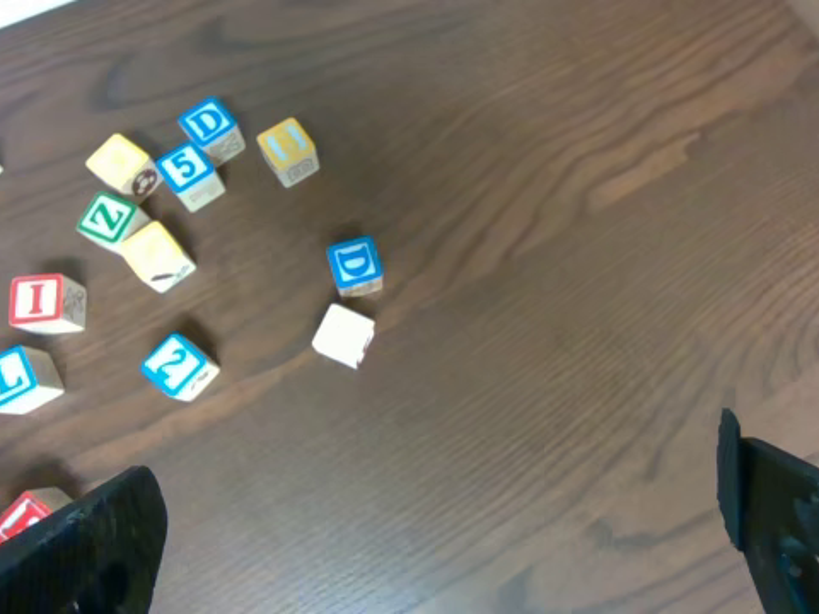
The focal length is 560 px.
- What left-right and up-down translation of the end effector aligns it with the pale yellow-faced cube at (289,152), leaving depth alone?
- Slide 102 millimeters to the left and 7 millimeters up.
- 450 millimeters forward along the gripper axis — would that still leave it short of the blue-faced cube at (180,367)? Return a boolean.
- False
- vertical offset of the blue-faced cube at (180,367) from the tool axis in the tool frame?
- The up/down move of the end effector in its own frame that lines it up with the blue-faced cube at (180,367) is 107 millimeters down.
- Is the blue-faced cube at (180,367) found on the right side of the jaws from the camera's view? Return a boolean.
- False
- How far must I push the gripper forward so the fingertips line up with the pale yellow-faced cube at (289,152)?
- Approx. 327 millimeters.
